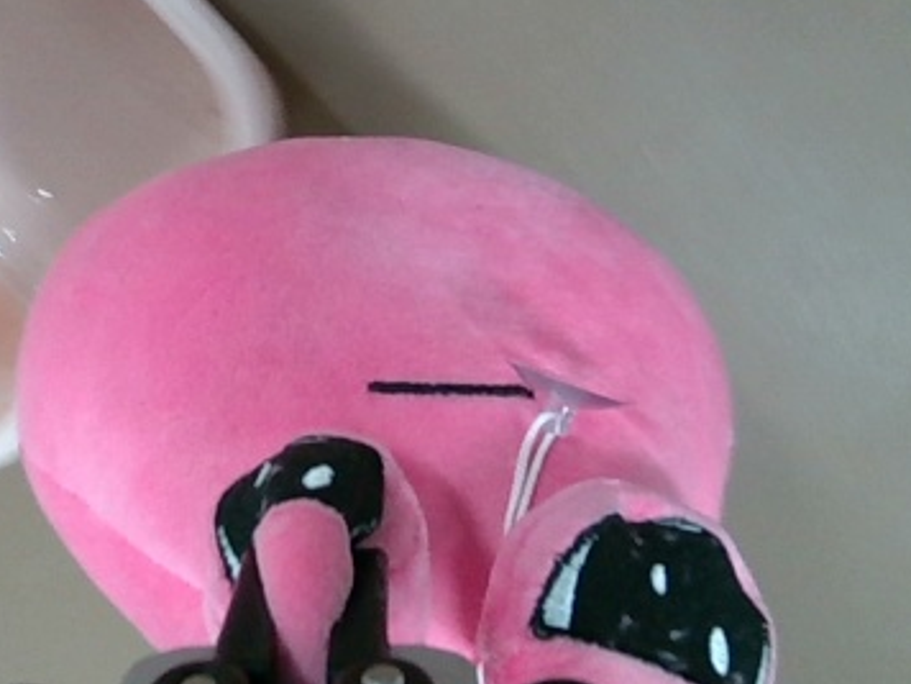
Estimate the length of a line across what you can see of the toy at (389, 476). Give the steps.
Physical size: about 15.4 cm
Edges: (52, 519), (730, 433)
Apparent size = sqrt((730 - 52)^2 + (519 - 433)^2) = 683 px
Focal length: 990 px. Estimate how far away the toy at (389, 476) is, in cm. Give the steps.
Depth = focal length * physical size / apparent size = 990 * 15.4 / 683 = 22.3 cm
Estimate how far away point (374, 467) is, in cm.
16.6
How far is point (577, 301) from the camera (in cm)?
21.6
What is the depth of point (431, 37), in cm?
49.4
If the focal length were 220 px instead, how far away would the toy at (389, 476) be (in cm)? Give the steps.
Depth = focal length * physical size / apparent size = 220 * 15.4 / 683 = 5.0 cm
